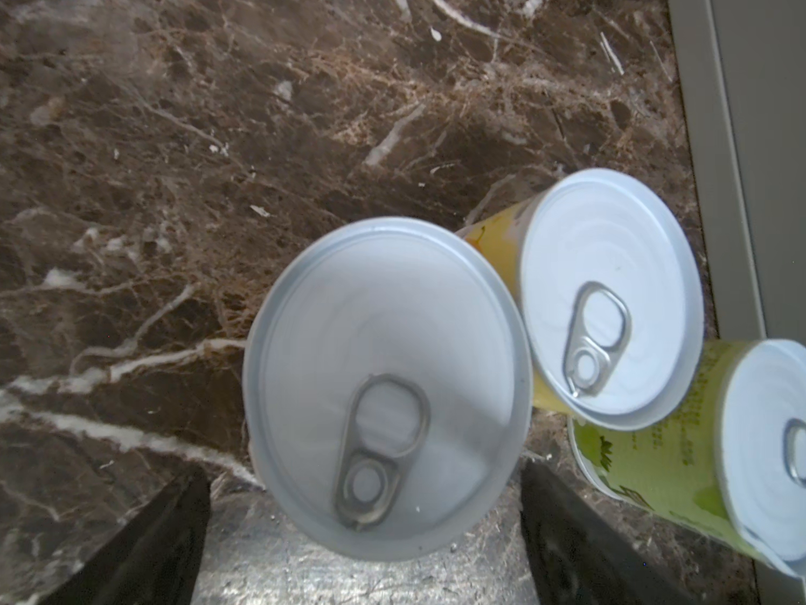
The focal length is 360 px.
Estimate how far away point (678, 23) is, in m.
0.23
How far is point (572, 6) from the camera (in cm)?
21.0
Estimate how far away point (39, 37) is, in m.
0.13
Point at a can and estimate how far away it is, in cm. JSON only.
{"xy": [743, 466], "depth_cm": 12.2}
